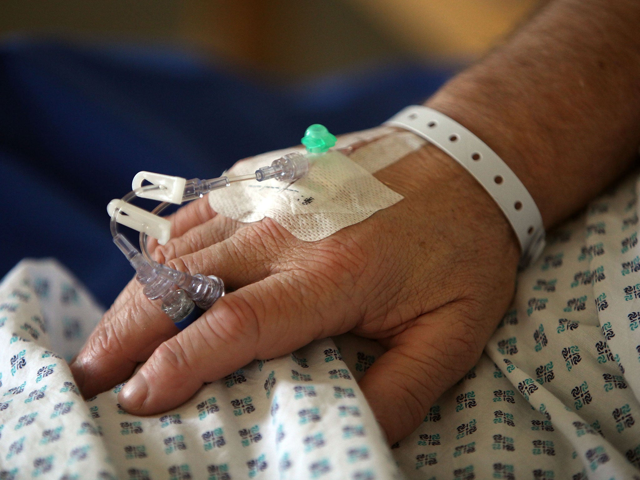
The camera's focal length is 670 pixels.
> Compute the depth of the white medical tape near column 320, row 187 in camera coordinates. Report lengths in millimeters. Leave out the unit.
235
